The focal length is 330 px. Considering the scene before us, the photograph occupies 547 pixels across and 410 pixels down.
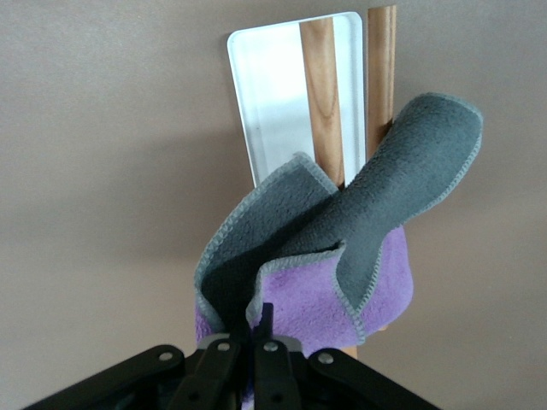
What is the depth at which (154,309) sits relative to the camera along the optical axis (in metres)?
0.353

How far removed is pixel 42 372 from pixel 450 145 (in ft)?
1.492

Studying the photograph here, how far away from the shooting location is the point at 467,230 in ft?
1.262

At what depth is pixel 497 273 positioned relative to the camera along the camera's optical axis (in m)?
0.431

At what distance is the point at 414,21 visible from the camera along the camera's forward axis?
0.268 m

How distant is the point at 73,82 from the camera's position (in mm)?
243

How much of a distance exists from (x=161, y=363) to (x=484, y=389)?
0.654 m

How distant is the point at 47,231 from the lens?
291mm

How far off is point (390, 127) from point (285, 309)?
0.121 metres

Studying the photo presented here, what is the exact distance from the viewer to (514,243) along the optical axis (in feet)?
1.346

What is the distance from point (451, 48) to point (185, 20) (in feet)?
0.730

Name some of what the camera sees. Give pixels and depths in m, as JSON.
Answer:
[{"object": "towel", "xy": [342, 255], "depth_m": 0.169}, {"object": "white plate", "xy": [264, 94], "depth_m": 0.266}, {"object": "rods", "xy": [320, 84], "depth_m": 0.149}]

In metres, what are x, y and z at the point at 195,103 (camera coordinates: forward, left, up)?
(0.266, 0.065, 0.084)

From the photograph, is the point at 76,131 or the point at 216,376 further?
the point at 76,131

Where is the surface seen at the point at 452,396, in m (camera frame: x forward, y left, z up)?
(0.554, -0.298, -0.318)

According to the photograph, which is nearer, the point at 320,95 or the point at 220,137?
the point at 320,95

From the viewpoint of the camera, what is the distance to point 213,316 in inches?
5.76

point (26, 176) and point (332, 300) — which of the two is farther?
point (26, 176)
